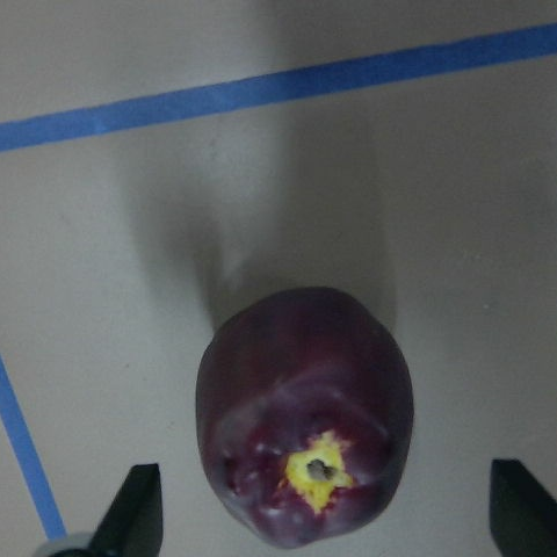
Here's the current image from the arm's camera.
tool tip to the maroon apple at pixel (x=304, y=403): 38 millimeters
